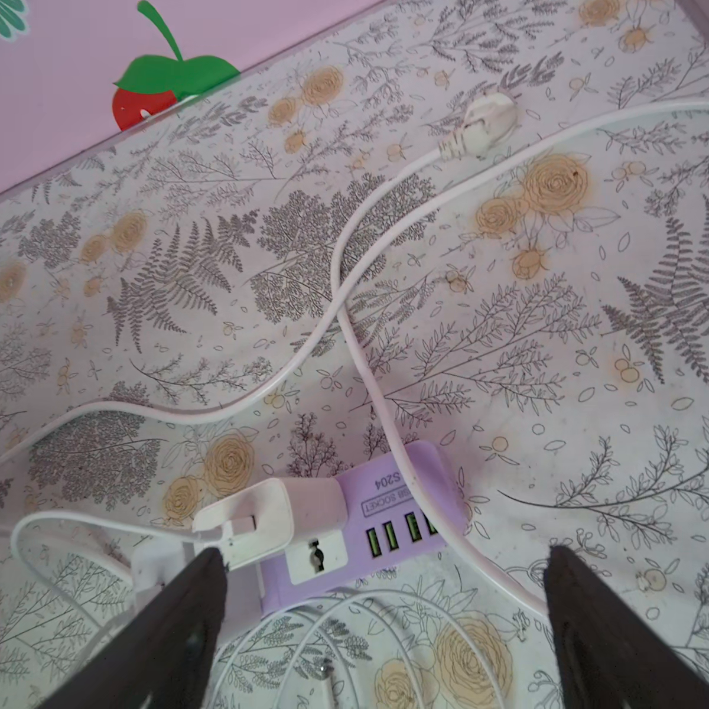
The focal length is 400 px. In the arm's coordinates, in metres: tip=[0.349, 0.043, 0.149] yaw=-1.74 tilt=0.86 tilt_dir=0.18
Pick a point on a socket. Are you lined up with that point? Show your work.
Socket: pixel (396, 491)
Spot straight below the gripper: (458, 532)
Offset right in the image: about -0.034 m
Offset up in the image: about 0.015 m
Image right, in the arm's axes = (cos(yaw), sin(yaw)) = (cos(-1.74), sin(-1.74)) = (-0.168, -0.986)
Image up, in the arm's axes = (-sin(yaw), cos(yaw)) = (0.986, -0.168)
Move = offset right * image right + offset up * image up = -0.034 * (-0.168, -0.986) + 0.015 * (0.986, -0.168) = (0.021, 0.031) m
Goal = tip + move = (0.349, 0.043) + (0.021, 0.031) = (0.370, 0.074) m
Distance to move = sqrt(0.021^2 + 0.031^2) = 0.037 m
Lined up (within 0.02 m)? 0.037 >= 0.02, so no
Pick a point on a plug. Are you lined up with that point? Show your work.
Plug: pixel (273, 515)
Spot straight below the gripper: (458, 532)
Offset right in the image: about -0.064 m
Offset up in the image: about 0.008 m
Image right, in the arm's axes = (cos(yaw), sin(yaw)) = (cos(-1.74), sin(-1.74)) = (-0.168, -0.986)
Image up, in the arm's axes = (-sin(yaw), cos(yaw)) = (0.986, -0.168)
Move = offset right * image right + offset up * image up = -0.064 * (-0.168, -0.986) + 0.008 * (0.986, -0.168) = (0.019, 0.062) m
Goal = tip + move = (0.349, 0.043) + (0.019, 0.062) = (0.368, 0.105) m
Distance to move = sqrt(0.019^2 + 0.062^2) = 0.065 m
Lined up (within 0.02 m)? 0.065 >= 0.02, so no
